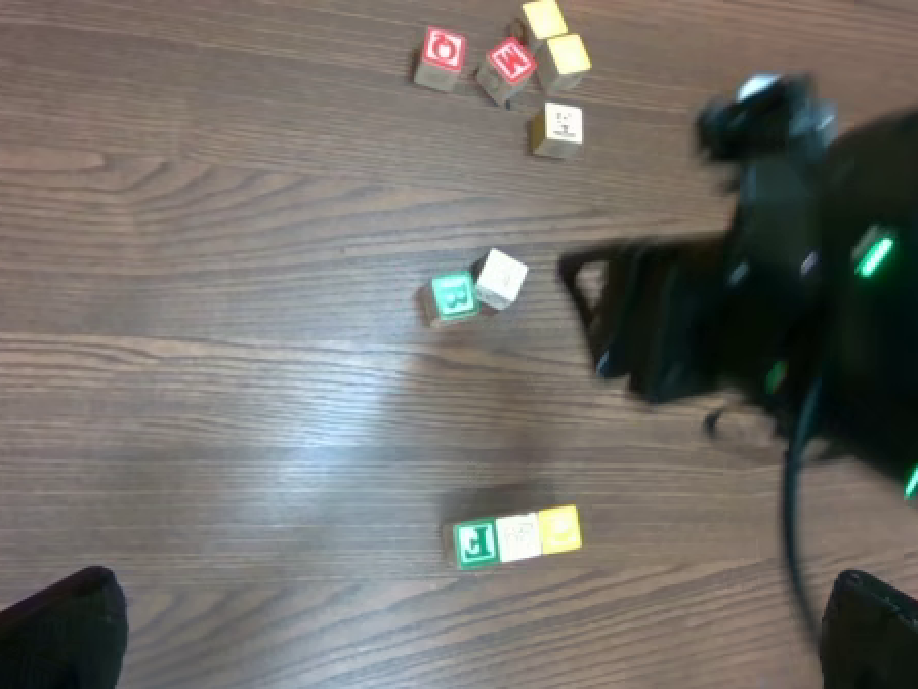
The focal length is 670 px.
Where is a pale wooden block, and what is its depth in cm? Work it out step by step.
Pixel: (509, 64)
Edges: (484, 89), (527, 52)
Size in pixels = √((527 - 484)² + (89 - 52)²) = 57 px
Actual size ≈ 4.2 cm
Depth = focal length · actual size / size in pixels = 670 · 4.2 / 57 = 49.4 cm
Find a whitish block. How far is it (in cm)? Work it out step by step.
Pixel: (558, 124)
Edges: (557, 103), (557, 156)
Size in pixels = 156 - 103 = 53 px
Actual size ≈ 3.9 cm
Depth = focal length · actual size / size in pixels = 670 · 3.9 / 53 = 49.3 cm
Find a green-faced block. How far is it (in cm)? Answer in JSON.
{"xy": [476, 532], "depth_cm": 44.4}
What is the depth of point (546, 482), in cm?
49.6
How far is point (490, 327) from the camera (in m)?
0.501
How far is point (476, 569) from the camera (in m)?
0.472
